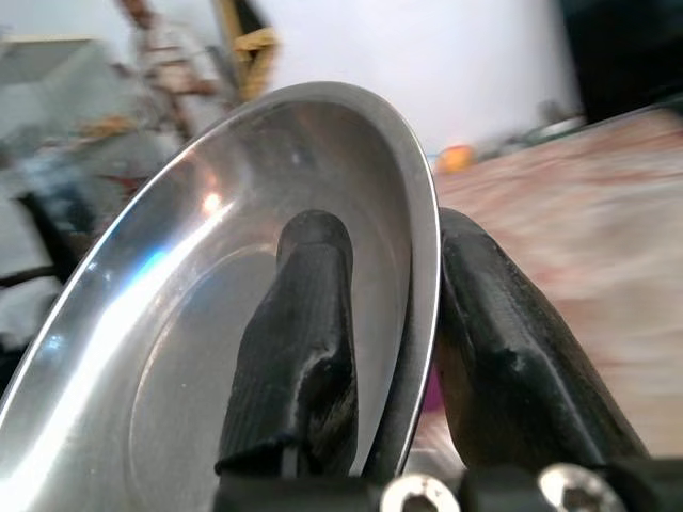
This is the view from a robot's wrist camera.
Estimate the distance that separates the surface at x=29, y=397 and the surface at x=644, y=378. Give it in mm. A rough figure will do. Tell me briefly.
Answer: Estimated: 324 mm.
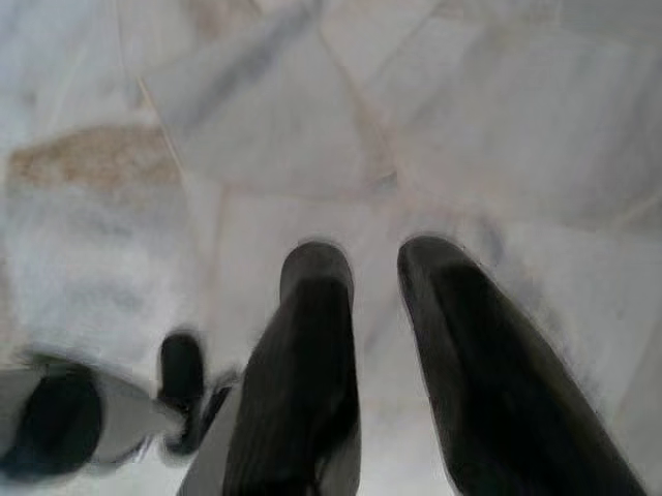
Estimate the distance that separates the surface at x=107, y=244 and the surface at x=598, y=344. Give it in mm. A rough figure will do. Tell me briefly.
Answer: Estimated: 793 mm.
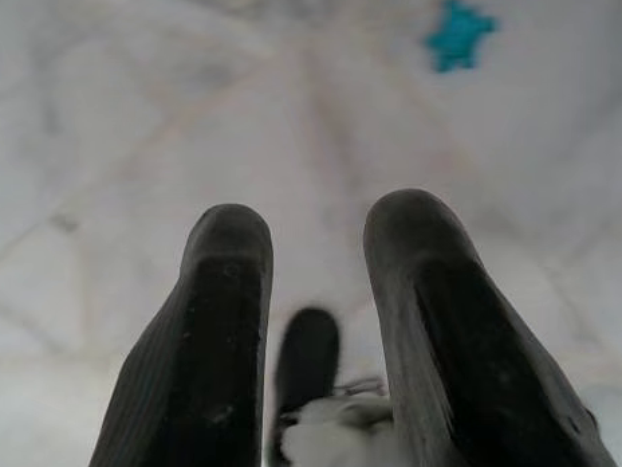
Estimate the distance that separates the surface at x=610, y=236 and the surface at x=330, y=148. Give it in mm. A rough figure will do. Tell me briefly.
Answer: Estimated: 358 mm.
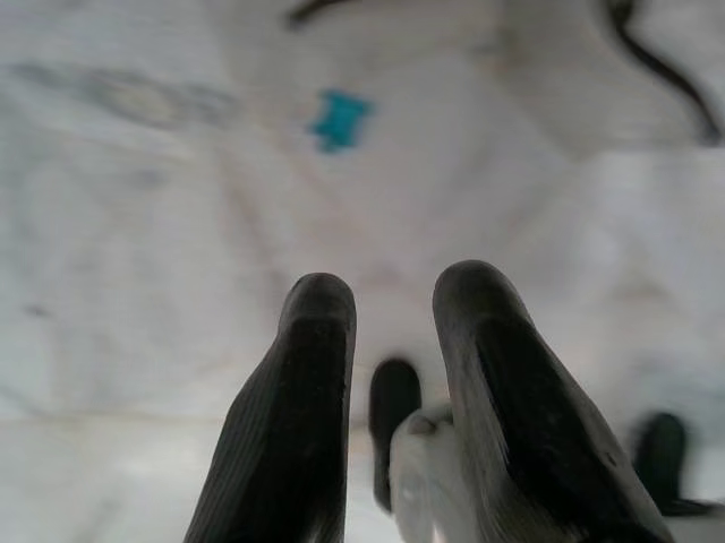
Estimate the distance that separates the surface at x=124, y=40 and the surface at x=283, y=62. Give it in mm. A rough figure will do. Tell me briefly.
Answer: Estimated: 266 mm.
